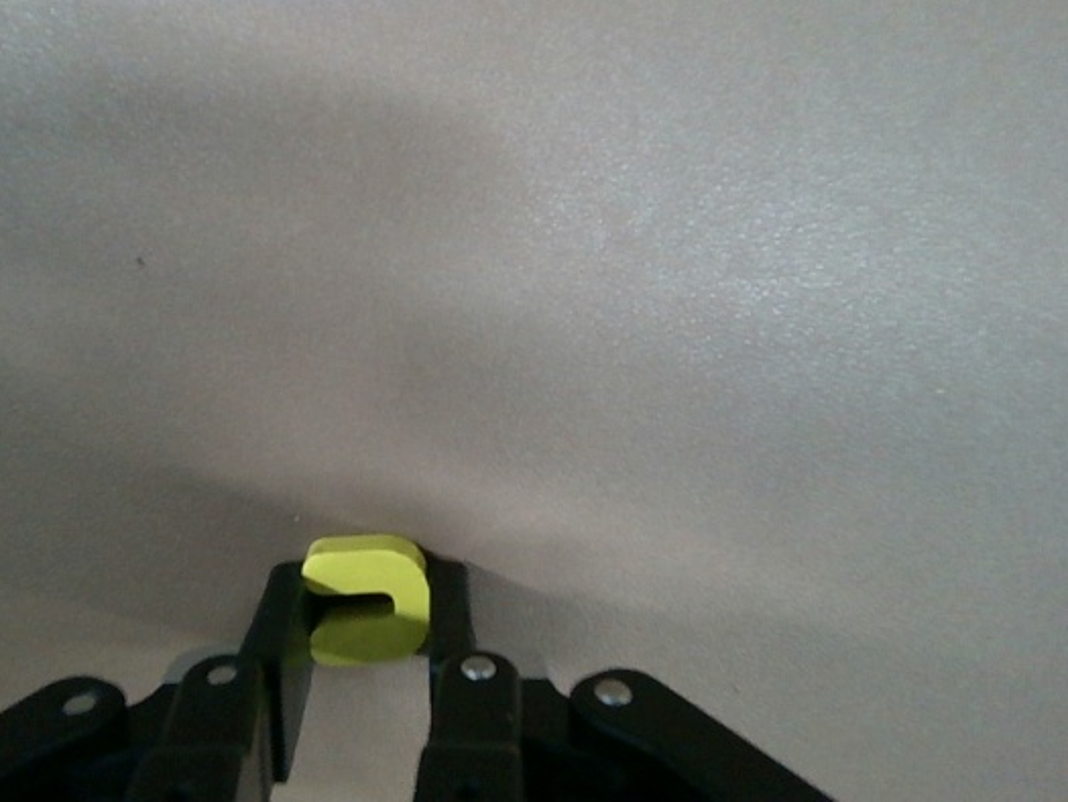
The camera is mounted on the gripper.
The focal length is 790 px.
The yellow letter is roughly 2 centimetres across.
The yellow letter has a depth from the camera of 15 centimetres.
